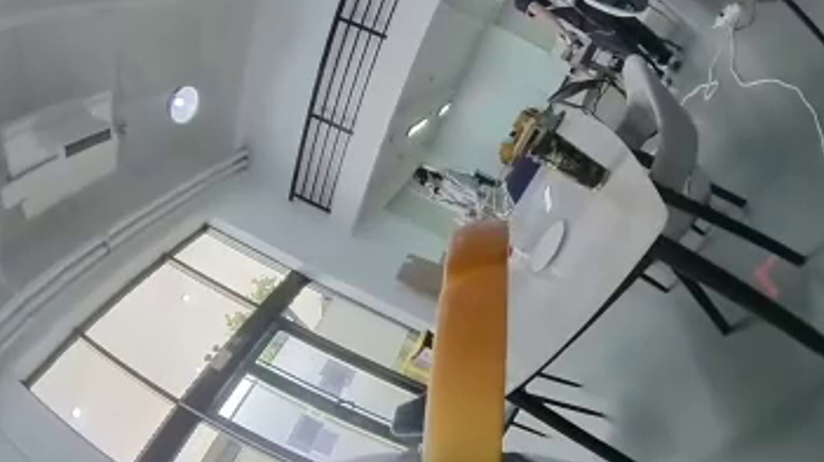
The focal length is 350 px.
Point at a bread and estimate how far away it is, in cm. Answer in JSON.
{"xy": [463, 395], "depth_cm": 10.0}
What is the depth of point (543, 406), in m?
0.887
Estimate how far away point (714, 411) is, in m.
0.965
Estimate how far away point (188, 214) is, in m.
4.609
